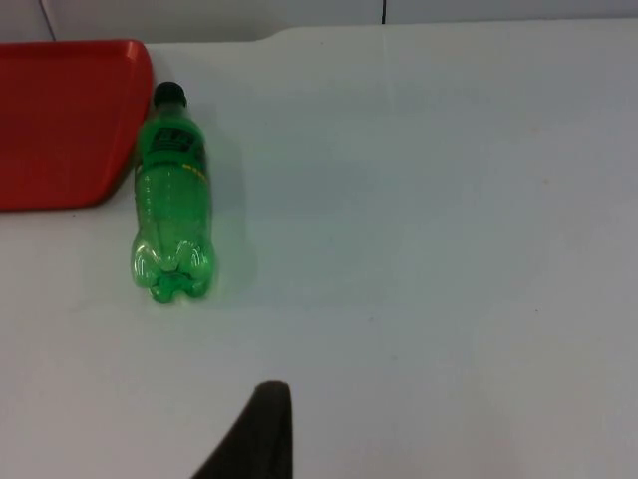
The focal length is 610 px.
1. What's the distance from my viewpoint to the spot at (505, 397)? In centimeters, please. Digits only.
42.0
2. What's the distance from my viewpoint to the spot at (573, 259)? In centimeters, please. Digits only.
49.7
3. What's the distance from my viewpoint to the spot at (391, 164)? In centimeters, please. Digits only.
57.4
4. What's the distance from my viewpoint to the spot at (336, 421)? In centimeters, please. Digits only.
41.1
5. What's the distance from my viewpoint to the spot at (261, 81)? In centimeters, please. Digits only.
66.1
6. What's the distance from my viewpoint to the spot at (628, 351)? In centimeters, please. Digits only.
44.1
